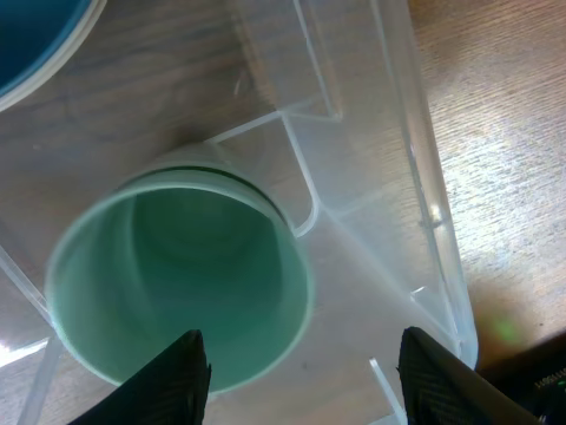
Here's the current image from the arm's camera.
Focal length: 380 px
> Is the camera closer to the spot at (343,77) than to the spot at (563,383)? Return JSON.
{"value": true}
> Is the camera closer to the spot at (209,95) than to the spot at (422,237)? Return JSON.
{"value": true}
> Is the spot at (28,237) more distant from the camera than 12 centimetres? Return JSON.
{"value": true}
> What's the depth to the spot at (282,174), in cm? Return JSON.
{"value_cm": 23.0}
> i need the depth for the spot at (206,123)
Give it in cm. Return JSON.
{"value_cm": 21.1}
